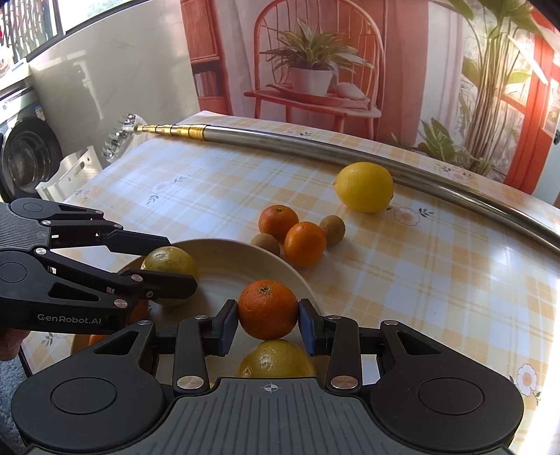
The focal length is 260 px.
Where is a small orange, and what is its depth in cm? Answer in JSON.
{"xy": [306, 240], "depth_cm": 20.7}
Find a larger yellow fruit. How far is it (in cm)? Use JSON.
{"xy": [362, 185], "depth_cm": 23.8}
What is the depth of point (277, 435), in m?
0.039
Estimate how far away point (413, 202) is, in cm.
27.4
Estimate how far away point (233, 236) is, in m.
0.260
